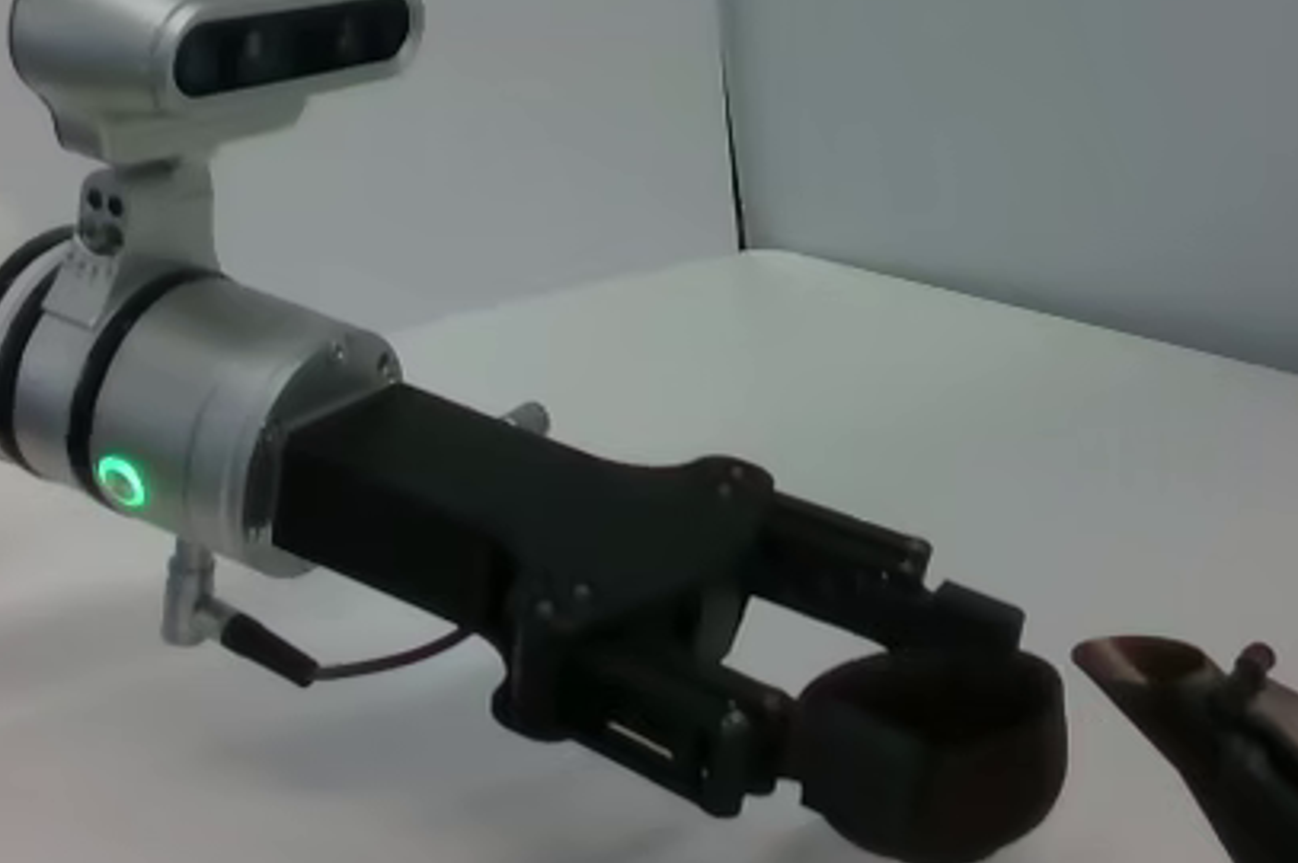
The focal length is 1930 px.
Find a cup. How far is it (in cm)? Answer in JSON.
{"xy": [935, 759], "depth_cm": 33.1}
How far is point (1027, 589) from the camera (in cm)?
55.1
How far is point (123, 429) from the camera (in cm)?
42.0
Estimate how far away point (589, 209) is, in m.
0.989
